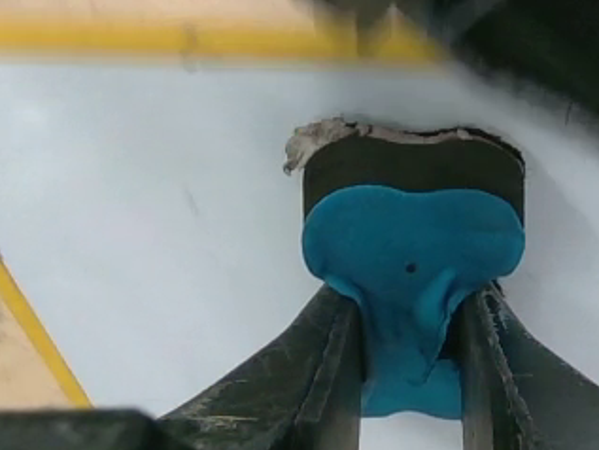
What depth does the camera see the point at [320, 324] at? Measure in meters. 0.118
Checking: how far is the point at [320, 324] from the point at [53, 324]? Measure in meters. 0.096
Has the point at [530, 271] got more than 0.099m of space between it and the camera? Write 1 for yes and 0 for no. 1
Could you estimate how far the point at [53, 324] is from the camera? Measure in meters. 0.191
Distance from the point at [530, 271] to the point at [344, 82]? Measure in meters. 0.063
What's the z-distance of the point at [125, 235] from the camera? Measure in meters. 0.167
